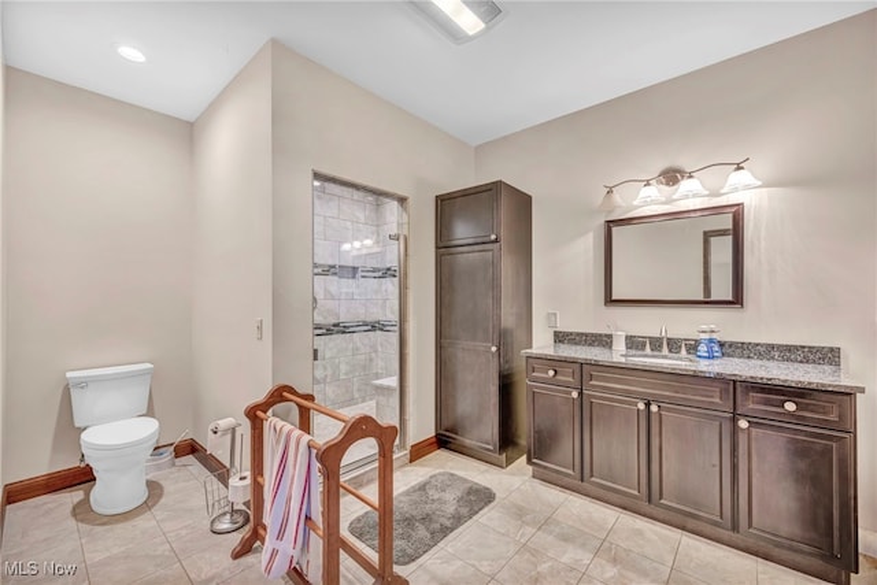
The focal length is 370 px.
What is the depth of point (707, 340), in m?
2.250
